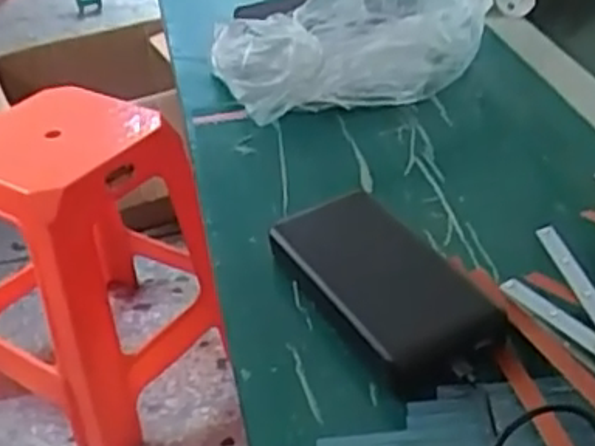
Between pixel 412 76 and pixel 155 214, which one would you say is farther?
pixel 155 214

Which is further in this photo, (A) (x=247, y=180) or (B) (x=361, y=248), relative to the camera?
(A) (x=247, y=180)

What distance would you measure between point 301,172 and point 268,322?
223mm

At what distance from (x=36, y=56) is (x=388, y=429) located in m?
1.979

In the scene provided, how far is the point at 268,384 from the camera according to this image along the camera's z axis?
18.23 inches

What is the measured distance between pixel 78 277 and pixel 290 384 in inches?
37.22

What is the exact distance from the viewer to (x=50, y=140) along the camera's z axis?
141.0 cm

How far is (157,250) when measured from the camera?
5.761 feet

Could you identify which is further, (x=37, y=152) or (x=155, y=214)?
(x=155, y=214)

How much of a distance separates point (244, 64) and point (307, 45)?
102 mm

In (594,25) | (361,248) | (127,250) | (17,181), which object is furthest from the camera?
(127,250)

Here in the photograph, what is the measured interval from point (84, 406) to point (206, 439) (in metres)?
0.208

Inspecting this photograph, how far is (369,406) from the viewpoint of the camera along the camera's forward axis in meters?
0.449

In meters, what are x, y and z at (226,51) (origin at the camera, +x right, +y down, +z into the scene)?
(-0.060, -0.146, 0.744)

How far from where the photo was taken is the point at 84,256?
1.332 m

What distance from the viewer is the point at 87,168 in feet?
4.315

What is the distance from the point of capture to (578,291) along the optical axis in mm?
459

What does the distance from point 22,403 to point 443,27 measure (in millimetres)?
1123

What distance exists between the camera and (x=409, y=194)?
2.013 ft

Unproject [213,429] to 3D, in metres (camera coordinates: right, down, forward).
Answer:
(-0.141, 0.346, 1.452)

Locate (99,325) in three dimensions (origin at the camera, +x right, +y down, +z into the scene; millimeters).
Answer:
(-313, 164, 1382)

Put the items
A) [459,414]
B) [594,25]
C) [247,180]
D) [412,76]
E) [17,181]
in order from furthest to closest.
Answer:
[17,181]
[594,25]
[412,76]
[247,180]
[459,414]

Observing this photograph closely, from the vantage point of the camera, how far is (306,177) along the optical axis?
711mm
